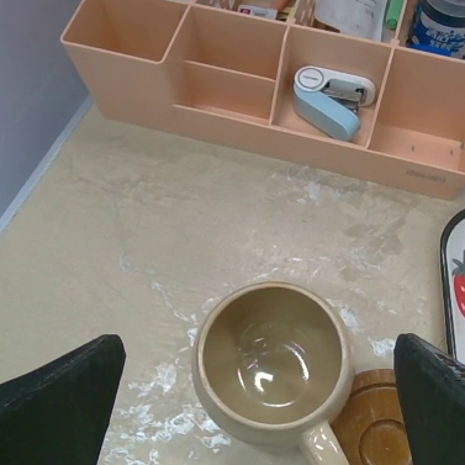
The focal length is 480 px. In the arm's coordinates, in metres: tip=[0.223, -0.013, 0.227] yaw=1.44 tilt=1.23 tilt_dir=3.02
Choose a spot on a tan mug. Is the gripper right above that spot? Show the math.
Tan mug: at (273, 374)
Going straight down, the gripper lands at: (273, 413)
Gap right in the image ≈ 0.000 m
Gap up in the image ≈ 0.027 m
Image right, in the arm's axes = (cos(yaw), sin(yaw)) = (cos(1.44), sin(1.44)) = (0.130, 0.991)
Image up, in the arm's axes = (-sin(yaw), cos(yaw)) = (-0.991, 0.130)
Move = gap right * image right + gap up * image up = 0.000 * (0.130, 0.991) + 0.027 * (-0.991, 0.130) = (-0.027, 0.004) m
Target = tip + move = (0.223, -0.013) + (-0.027, 0.004) = (0.196, -0.009) m
Length of the move = sqrt((-0.027)^2 + 0.004^2) = 0.027 m
Lined up (within 0.02 m)? 0.027 >= 0.02, so no
